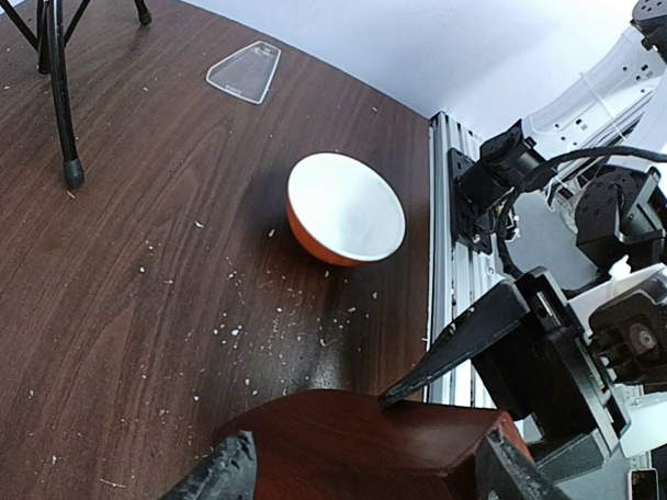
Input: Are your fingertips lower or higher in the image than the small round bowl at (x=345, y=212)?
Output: lower
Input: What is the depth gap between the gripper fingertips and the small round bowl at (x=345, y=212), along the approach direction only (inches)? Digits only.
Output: 11.6
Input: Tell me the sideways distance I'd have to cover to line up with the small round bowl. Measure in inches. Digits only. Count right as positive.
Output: -0.9
